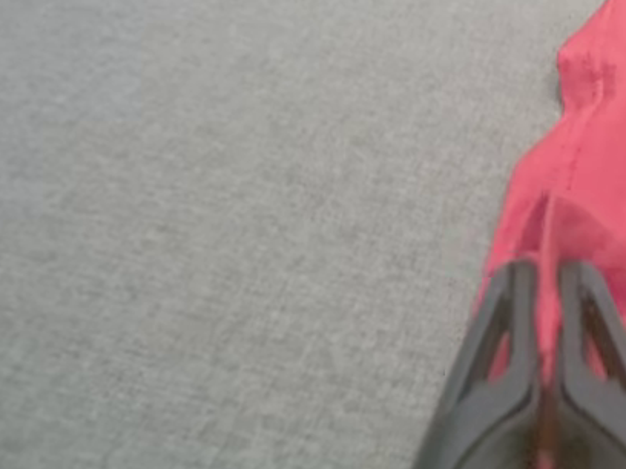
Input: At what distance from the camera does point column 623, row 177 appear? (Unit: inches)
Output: Approx. 7.7 inches.
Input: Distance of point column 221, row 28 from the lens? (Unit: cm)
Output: Approx. 27.2 centimeters.
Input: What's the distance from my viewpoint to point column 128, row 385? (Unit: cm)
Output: Approx. 16.1 centimeters.
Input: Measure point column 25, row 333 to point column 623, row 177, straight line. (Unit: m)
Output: Approx. 0.145 meters.
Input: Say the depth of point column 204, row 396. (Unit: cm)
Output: Approx. 15.9 centimeters.
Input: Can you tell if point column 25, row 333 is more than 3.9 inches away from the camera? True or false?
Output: True.
